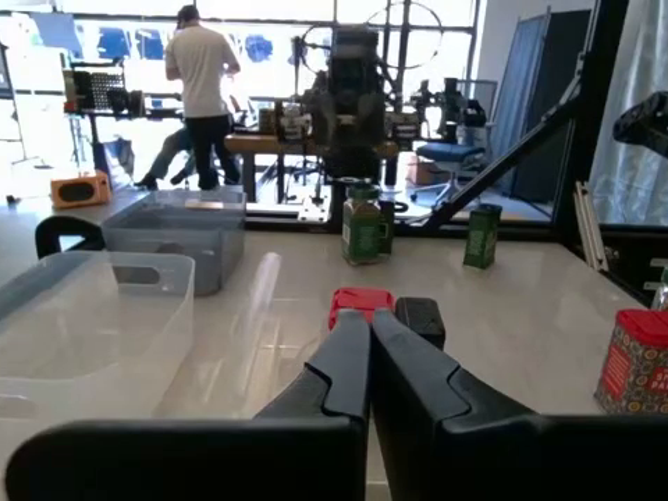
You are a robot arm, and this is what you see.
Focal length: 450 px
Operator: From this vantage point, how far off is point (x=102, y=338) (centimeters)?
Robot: 38.8 centimeters
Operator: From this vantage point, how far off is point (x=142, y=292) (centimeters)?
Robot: 46.8 centimeters
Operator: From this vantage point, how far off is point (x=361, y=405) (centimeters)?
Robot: 6.3 centimeters
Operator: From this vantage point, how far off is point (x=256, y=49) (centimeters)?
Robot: 308.4 centimeters
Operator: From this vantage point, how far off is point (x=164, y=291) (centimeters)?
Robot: 46.6 centimeters
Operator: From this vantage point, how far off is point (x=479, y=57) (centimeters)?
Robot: 314.2 centimeters
